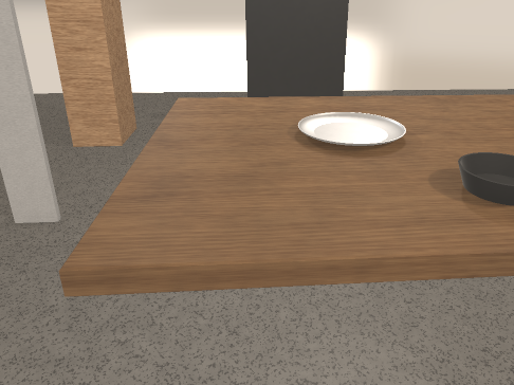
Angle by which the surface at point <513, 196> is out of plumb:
20°
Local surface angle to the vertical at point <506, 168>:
20°
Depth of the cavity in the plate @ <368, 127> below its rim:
1.1 cm
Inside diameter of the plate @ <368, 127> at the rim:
17.0 cm
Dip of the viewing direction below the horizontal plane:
26°
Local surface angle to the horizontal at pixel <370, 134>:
0°
